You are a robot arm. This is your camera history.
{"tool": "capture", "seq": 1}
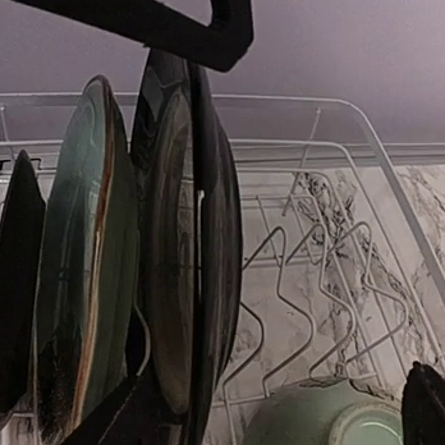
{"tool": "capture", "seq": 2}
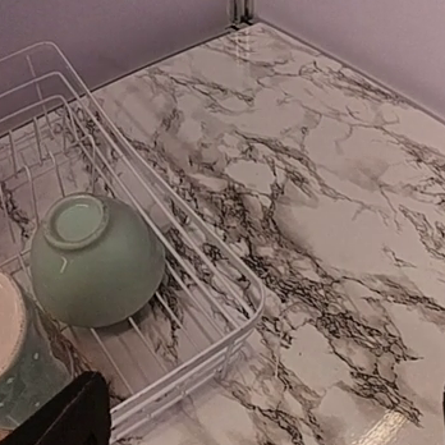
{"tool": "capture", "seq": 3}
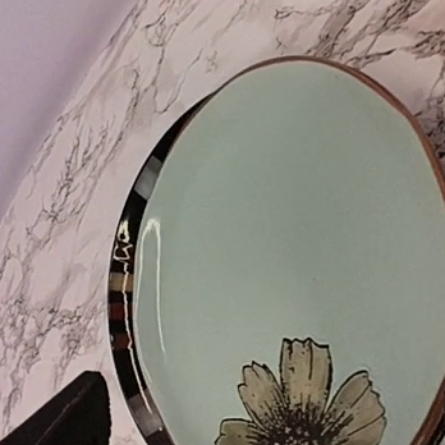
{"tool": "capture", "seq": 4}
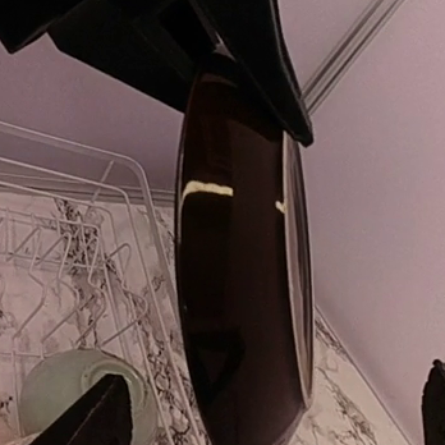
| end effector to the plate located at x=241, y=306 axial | 1.2 cm |
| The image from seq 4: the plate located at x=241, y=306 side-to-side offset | 0.7 cm to the left |
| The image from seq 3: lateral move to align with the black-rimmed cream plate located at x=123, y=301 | 9.1 cm to the left |
